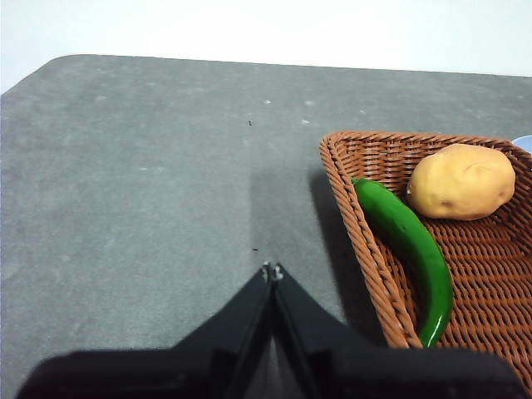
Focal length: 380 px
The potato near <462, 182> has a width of 3 in.
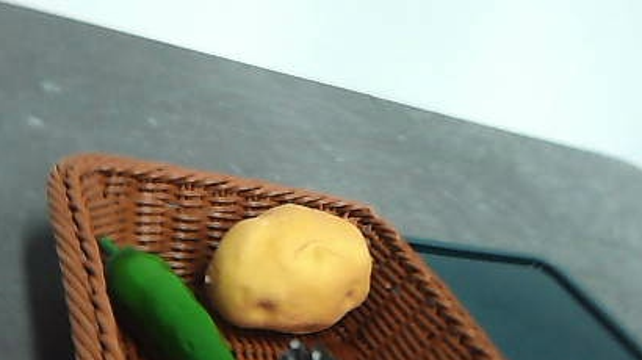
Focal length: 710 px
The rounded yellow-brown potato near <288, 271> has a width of 3 in.
